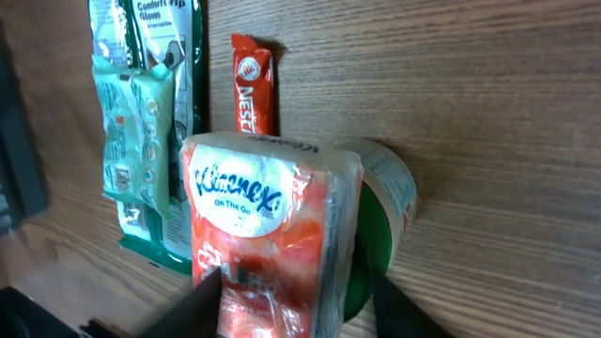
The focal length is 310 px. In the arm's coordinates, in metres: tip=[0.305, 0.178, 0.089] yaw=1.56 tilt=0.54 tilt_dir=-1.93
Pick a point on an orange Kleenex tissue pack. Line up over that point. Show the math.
Orange Kleenex tissue pack: at (274, 186)
Where the gripper would land: (296, 280)
Offset right in the image ≈ -0.002 m
Offset up in the image ≈ 0.033 m
Image right, in the arm's axes = (cos(yaw), sin(yaw)) = (cos(1.56), sin(1.56)) = (0.011, 1.000)
Image up, in the arm's axes = (-sin(yaw), cos(yaw)) = (-1.000, 0.011)
Move = offset right × image right + offset up × image up = -0.002 × (0.011, 1.000) + 0.033 × (-1.000, 0.011) = (-0.033, -0.002) m
New position = tip + move = (0.305, 0.178) + (-0.033, -0.002) = (0.272, 0.176) m
Length of the move = √((-0.033)² + (-0.002)²) = 0.033 m
Lined up before moving (within 0.02 m)? 0.033 ≥ 0.02, so no
